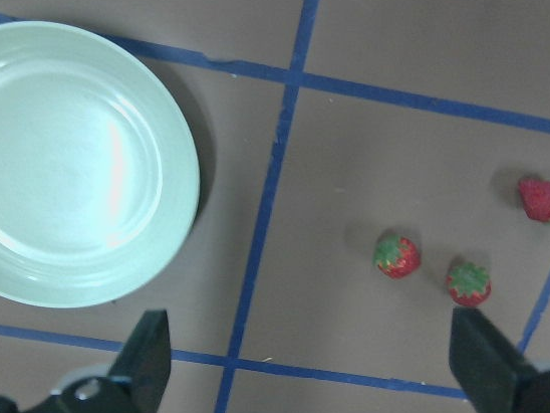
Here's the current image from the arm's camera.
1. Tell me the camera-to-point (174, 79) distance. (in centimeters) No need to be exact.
32 centimetres.
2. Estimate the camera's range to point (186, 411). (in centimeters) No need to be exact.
41 centimetres.
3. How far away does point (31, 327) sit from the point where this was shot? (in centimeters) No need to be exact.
38 centimetres.
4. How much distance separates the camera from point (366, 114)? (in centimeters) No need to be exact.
33 centimetres.
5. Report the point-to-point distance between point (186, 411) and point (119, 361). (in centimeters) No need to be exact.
33 centimetres.
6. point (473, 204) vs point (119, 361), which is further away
Point (473, 204).
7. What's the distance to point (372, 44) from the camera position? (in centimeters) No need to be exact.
32 centimetres.
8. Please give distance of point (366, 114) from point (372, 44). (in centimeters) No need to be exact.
5 centimetres.
